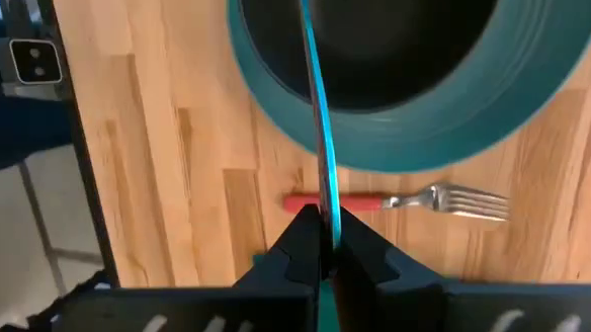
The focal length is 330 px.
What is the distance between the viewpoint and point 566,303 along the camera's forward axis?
35 mm

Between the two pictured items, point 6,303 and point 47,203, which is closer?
point 47,203

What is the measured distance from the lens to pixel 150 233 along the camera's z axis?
0.41 m

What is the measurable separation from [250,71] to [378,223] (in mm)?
182

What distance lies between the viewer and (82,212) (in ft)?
4.86

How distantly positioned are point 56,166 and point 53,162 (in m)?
0.02

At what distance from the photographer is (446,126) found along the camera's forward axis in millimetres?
258

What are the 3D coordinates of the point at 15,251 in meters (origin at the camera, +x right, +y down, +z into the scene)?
(-1.493, 0.456, 1.735)

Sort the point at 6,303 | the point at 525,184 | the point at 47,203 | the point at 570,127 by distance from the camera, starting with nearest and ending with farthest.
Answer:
the point at 570,127 < the point at 525,184 < the point at 47,203 < the point at 6,303

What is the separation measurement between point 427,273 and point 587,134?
0.873 feet

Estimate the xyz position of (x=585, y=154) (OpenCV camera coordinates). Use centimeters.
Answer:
(22.0, -0.9, 24.8)

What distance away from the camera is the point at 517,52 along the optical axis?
0.758 feet

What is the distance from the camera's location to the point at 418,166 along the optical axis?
0.26 metres

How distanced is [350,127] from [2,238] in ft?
7.23

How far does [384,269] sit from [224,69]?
0.29m

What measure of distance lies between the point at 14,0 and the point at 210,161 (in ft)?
0.84

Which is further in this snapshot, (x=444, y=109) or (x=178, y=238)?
(x=178, y=238)

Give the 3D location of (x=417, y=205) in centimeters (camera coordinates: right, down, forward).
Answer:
(11.0, 3.6, 29.8)

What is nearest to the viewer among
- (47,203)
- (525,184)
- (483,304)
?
(483,304)

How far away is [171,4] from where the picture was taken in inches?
12.17

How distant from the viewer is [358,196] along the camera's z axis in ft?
1.02

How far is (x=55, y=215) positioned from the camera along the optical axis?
154.6 cm

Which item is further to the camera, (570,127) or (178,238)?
(178,238)
